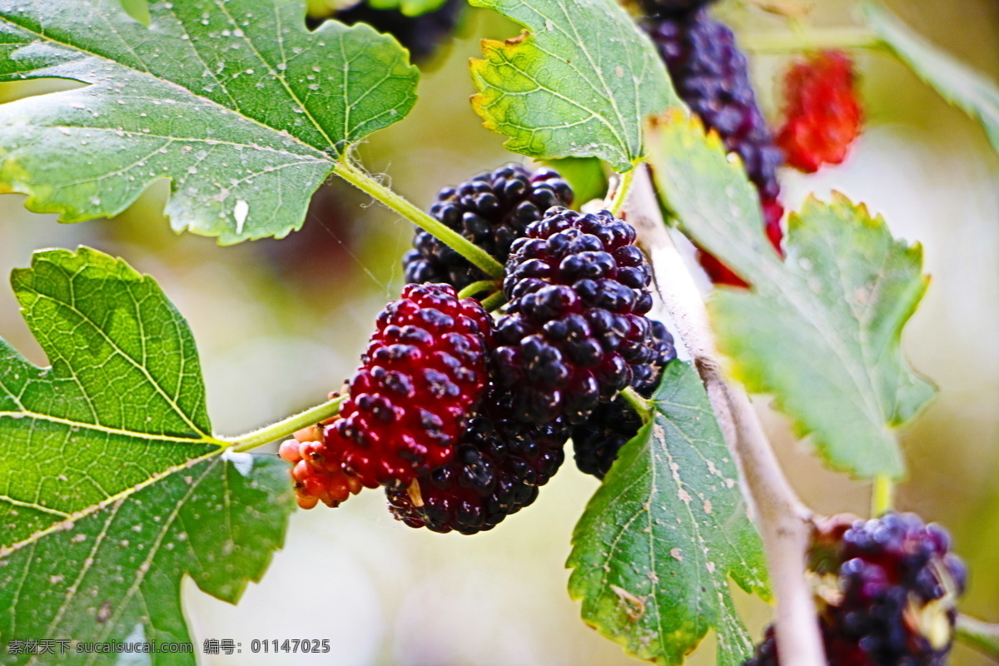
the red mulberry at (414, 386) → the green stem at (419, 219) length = 2.8 centimeters.
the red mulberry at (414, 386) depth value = 12.3 centimeters.
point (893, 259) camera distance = 13.0 centimeters.
